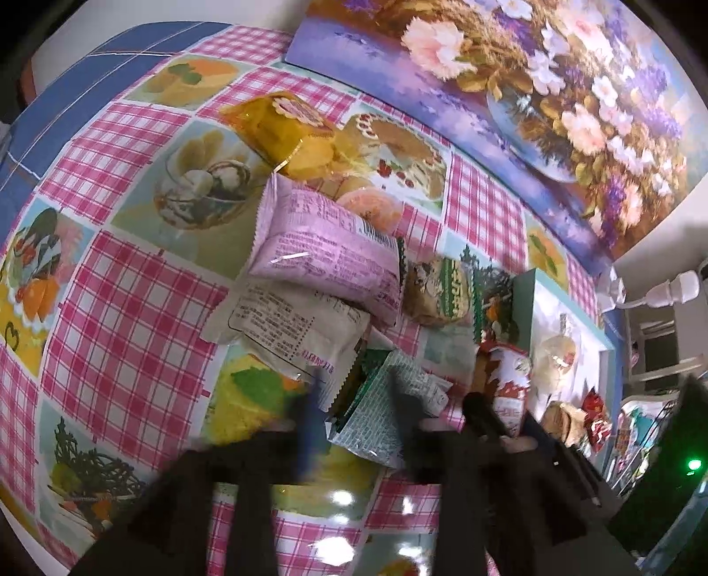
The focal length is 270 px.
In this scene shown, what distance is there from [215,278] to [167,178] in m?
0.094

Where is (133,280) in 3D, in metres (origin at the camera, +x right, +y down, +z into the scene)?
(-0.138, -0.015, 0.129)

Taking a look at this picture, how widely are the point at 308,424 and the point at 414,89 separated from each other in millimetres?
332

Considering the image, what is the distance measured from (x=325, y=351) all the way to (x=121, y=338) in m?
0.128

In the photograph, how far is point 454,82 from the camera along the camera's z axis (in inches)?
8.35

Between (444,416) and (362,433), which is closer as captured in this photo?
(362,433)

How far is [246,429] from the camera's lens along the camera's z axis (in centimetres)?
13.6

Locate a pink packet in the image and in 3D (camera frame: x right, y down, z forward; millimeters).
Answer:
(327,253), at (-12, -24, 127)

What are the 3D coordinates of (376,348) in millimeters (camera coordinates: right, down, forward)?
(14, 26, 160)

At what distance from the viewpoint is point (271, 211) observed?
0.125 metres

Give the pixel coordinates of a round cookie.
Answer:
(438, 288)

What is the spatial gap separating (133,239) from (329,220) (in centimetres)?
13.5

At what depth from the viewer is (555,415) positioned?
17.1 centimetres

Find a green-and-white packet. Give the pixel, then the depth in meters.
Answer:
(381, 412), 0.136 meters

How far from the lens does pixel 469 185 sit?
26.2 cm

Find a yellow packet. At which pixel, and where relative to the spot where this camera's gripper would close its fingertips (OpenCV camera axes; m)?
(287,129), offset (-0.041, -0.146, 0.013)

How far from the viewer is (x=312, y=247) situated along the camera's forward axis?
4.84 inches

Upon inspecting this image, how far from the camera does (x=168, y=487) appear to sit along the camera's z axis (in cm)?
5.1

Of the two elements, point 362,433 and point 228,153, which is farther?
point 228,153

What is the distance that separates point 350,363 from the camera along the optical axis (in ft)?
0.501

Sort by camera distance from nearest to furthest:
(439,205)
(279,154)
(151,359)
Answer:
(151,359) < (279,154) < (439,205)

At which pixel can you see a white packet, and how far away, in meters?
(287, 324), 0.141 meters
